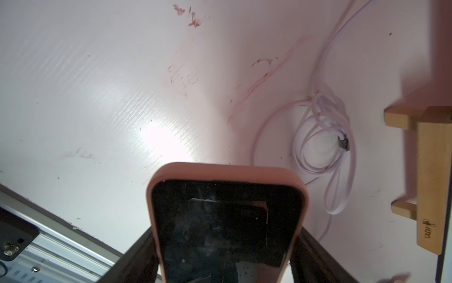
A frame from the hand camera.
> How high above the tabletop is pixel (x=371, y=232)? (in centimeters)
0.0
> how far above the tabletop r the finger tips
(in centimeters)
10.6
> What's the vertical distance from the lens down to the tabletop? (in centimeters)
17.3
